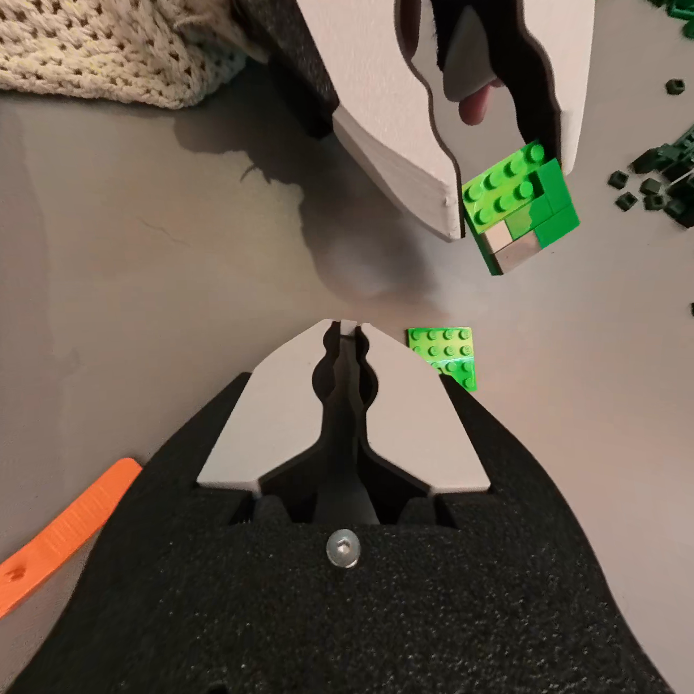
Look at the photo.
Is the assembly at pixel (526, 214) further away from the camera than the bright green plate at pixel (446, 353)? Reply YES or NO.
NO

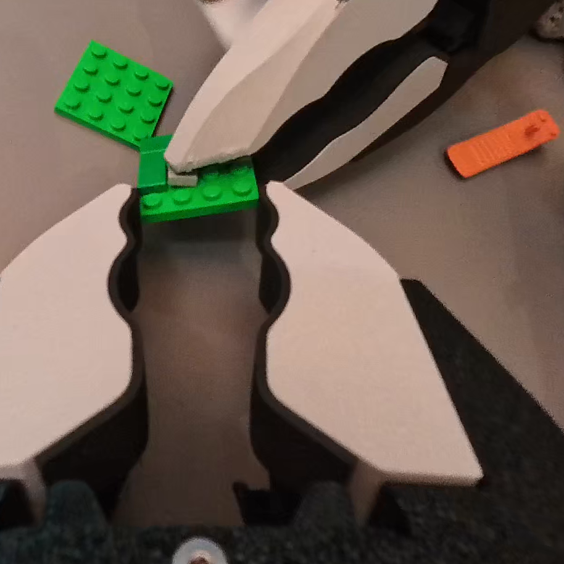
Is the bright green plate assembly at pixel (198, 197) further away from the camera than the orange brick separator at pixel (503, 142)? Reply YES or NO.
NO

